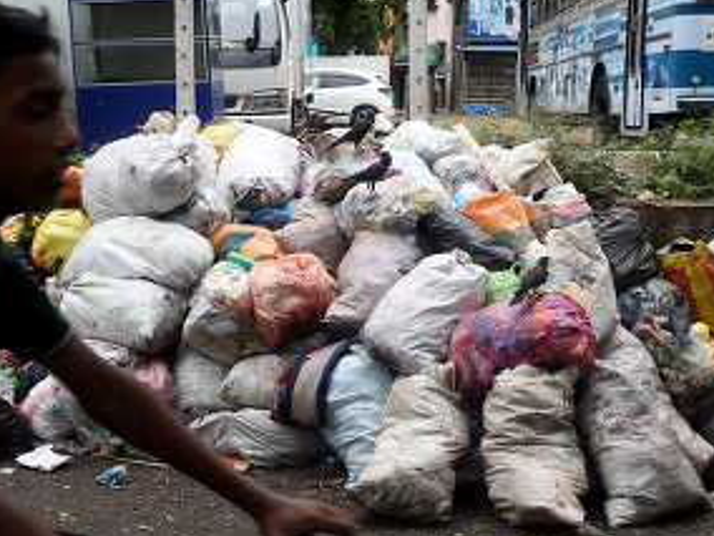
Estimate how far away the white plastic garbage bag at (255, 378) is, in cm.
518.0
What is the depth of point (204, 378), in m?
5.410
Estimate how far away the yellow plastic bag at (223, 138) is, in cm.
718.4
